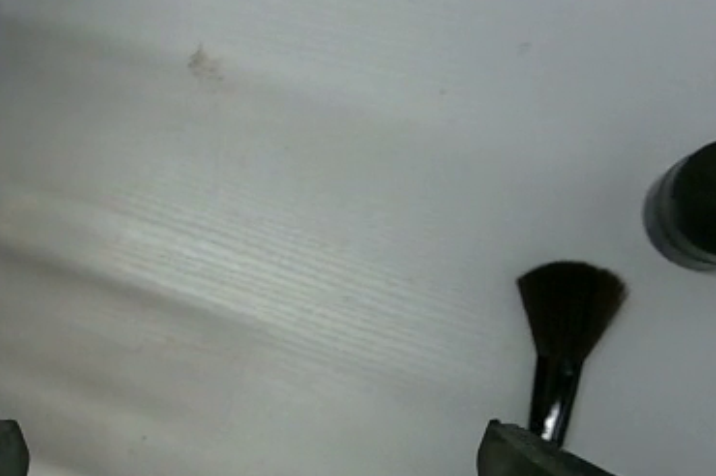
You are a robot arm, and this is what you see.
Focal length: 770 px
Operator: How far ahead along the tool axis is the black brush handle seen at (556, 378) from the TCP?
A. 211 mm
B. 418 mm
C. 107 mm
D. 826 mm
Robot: C
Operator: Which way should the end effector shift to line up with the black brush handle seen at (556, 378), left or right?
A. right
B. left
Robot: A
